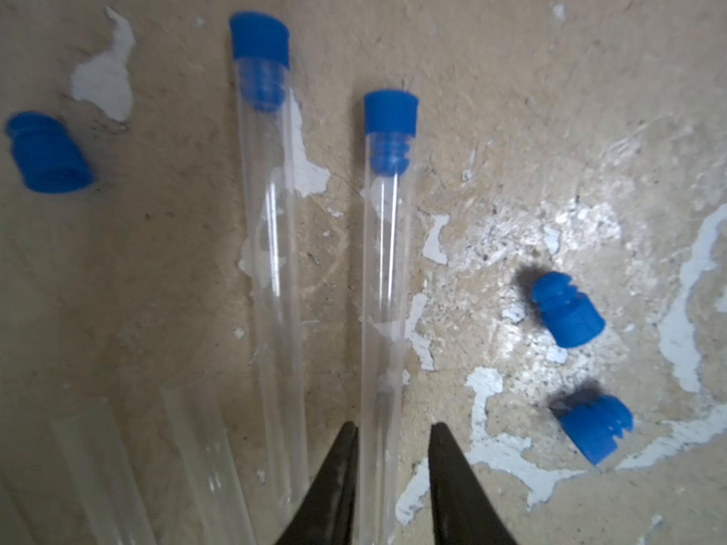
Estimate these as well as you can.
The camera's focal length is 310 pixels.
Image up/down needed from the tool axis for the blue stopper near (573, 320):
up
Image up/down needed from the tool axis for the test tube near (391, 106):
up
forward reach from fingertips to the blue stopper near (573, 320):
0.015 metres
